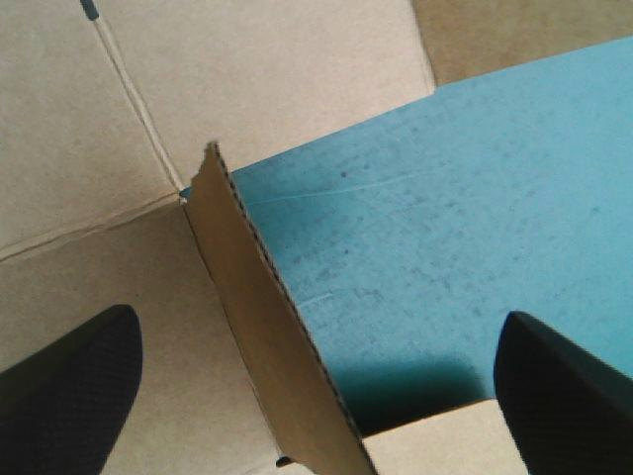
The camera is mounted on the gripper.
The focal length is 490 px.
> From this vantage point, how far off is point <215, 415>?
Around 0.193 meters
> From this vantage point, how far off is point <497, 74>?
Around 0.196 meters
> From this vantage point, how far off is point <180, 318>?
Around 0.182 meters
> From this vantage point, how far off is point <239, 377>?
Around 0.192 meters
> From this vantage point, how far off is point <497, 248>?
Around 0.213 meters
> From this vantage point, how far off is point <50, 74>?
Around 0.154 meters
